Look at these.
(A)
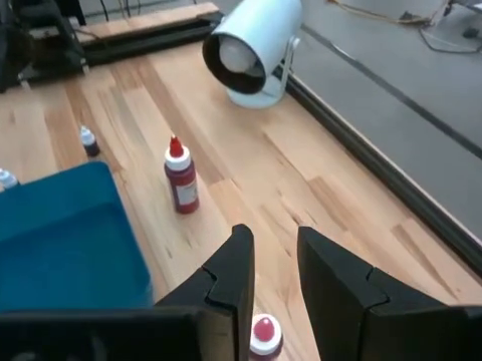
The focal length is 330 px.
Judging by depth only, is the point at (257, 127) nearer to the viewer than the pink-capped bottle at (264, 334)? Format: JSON {"estimate": false}
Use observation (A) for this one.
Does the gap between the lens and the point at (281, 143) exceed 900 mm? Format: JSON {"estimate": false}
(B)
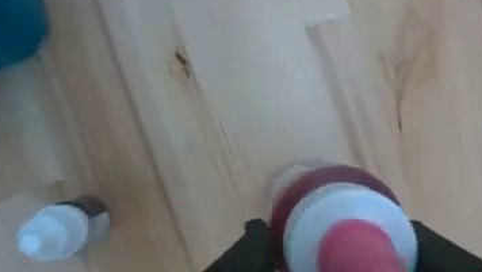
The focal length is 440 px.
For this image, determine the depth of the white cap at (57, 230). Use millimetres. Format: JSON {"estimate_mm": 140}
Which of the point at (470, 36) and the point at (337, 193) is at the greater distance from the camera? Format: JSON {"estimate": "point at (470, 36)"}
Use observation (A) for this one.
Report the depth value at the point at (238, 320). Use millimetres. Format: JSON {"estimate_mm": 65}
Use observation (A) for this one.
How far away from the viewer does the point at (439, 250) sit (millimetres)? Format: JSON {"estimate_mm": 401}
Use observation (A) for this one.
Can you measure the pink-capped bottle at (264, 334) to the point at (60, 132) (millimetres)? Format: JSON {"estimate_mm": 456}
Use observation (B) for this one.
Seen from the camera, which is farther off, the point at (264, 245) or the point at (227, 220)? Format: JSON {"estimate": "point at (227, 220)"}
